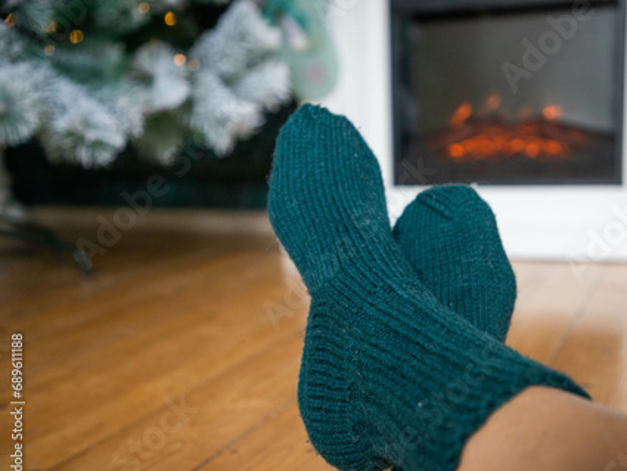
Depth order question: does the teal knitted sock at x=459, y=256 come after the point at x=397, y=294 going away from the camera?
Yes.
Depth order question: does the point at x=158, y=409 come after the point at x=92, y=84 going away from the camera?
No.
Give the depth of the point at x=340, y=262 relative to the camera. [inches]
About 30.1 inches.
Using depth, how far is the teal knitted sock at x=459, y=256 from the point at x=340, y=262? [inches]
About 4.3 inches.
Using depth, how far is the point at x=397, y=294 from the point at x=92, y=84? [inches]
About 24.5 inches.
